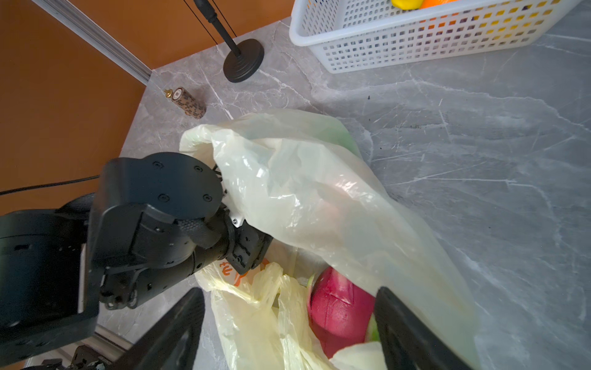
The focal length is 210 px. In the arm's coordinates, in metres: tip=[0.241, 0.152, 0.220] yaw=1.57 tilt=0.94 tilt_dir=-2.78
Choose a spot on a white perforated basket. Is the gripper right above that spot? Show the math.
White perforated basket: pixel (358, 35)
Going straight down, the gripper lands at: (341, 283)
Gap right in the image ≈ 0.052 m
Gap up in the image ≈ 0.285 m
Image right, in the arm's axes = (cos(yaw), sin(yaw)) = (cos(1.57), sin(1.57)) = (0.001, 1.000)
Image up, in the arm's axes = (-sin(yaw), cos(yaw)) = (-1.000, 0.001)
Move = gap right × image right + gap up × image up = 0.052 × (0.001, 1.000) + 0.285 × (-1.000, 0.001) = (-0.285, 0.052) m
Goal = tip + move = (0.241, 0.152) + (-0.285, 0.052) = (-0.044, 0.204) m
Length of the move = √((-0.285)² + 0.052²) = 0.290 m
Lined up (within 0.02 m)? 0.290 ≥ 0.02, so no
